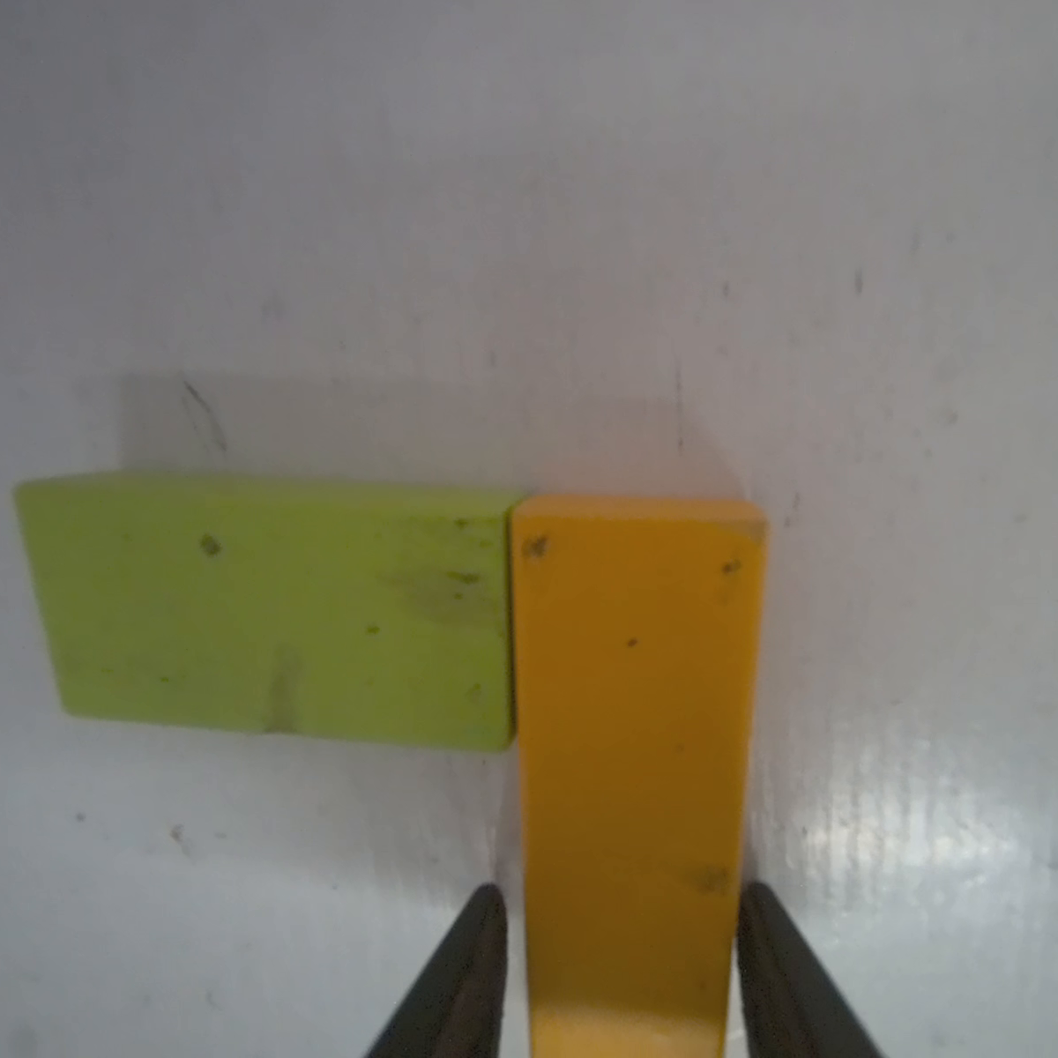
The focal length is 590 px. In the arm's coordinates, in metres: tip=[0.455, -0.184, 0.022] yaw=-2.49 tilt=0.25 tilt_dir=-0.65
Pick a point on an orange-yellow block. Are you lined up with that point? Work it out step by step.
Orange-yellow block: pixel (636, 713)
Going straight down, the gripper lands at: (590, 897)
Error right in the image ~ 0.007 m
Error up in the image ~ 0.039 m
Image right, in the arm's axes = (cos(yaw), sin(yaw)) = (cos(-2.49), sin(-2.49)) = (-0.795, -0.606)
Image up, in the arm's axes = (-sin(yaw), cos(yaw)) = (0.606, -0.795)
Move = error right * image right + error up * image up = 0.007 * (-0.795, -0.606) + 0.039 * (0.606, -0.795) = (0.018, -0.035) m
New position = tip + move = (0.455, -0.184) + (0.018, -0.035) = (0.473, -0.219) m
Length of the move = sqrt(0.018**2 + (-0.035)**2) = 0.039 m
Lined up (within 0.02 m)? 0.039 >= 0.02, so no
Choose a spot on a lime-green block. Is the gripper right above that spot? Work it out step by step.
Lime-green block: pixel (275, 609)
Going straight down, the gripper lands at: (590, 897)
Error right in the image ~ -0.036 m
Error up in the image ~ 0.050 m
Image right, in the arm's axes = (cos(yaw), sin(yaw)) = (cos(-2.49), sin(-2.49)) = (-0.795, -0.606)
Image up, in the arm's axes = (-sin(yaw), cos(yaw)) = (0.606, -0.795)
Move = error right * image right + error up * image up = -0.036 * (-0.795, -0.606) + 0.050 * (0.606, -0.795) = (0.059, -0.018) m
New position = tip + move = (0.455, -0.184) + (0.059, -0.018) = (0.514, -0.202) m
Length of the move = sqrt(0.059**2 + (-0.018)**2) = 0.062 m
Lined up (within 0.02 m)? 0.062 >= 0.02, so no
